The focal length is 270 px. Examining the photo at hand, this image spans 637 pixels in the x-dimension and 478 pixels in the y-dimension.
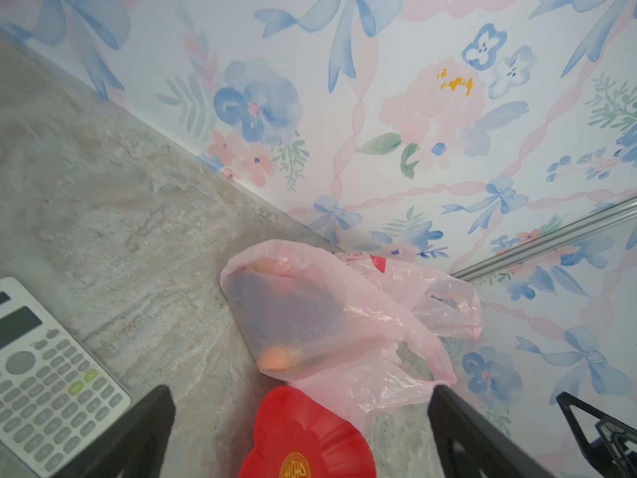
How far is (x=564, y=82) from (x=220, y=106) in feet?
1.975

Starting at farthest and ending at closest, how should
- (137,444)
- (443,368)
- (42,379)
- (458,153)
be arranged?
(458,153), (443,368), (42,379), (137,444)

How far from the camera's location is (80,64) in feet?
1.320

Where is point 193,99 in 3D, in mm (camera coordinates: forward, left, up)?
(458, 219, 226)

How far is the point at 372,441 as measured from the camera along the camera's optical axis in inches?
20.51

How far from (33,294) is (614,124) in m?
0.958

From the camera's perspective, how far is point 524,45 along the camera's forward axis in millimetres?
448

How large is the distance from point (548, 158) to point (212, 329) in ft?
2.450

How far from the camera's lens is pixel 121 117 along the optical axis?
42.9 cm

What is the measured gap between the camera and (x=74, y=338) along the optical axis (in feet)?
0.877

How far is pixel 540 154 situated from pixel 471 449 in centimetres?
71.5

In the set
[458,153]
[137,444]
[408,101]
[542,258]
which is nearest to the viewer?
[137,444]

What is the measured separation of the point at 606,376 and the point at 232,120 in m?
0.949

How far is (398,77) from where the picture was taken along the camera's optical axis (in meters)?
0.466

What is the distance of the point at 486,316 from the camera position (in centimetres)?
83.7

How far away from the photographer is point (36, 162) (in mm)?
312

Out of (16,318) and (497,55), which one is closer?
(16,318)

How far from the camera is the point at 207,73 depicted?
43.2 centimetres

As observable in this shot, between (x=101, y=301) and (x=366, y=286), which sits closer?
(x=101, y=301)

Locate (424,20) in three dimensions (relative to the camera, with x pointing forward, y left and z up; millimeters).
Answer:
(412, -156, 301)

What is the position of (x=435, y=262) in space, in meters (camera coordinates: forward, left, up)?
(0.884, -0.374, -0.074)

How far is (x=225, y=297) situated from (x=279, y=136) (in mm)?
302

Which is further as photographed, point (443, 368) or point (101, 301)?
point (443, 368)
